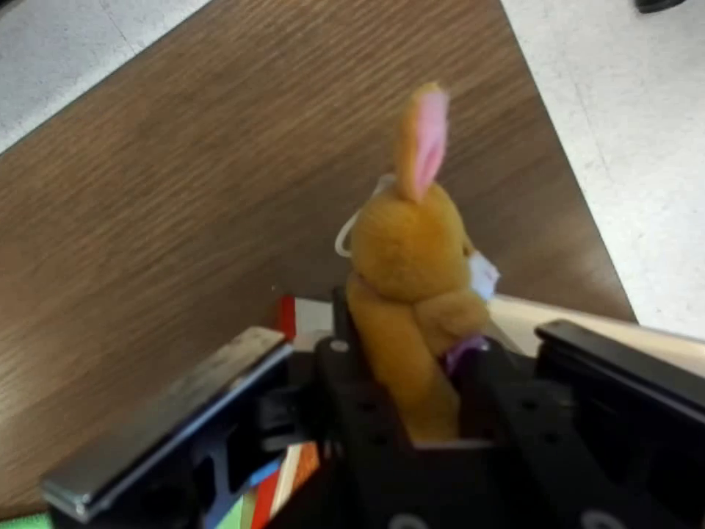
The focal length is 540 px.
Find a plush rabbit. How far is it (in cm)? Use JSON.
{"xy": [416, 302], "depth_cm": 13.5}
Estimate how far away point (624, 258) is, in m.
1.150
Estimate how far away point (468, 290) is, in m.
0.136
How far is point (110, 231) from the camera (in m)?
0.251
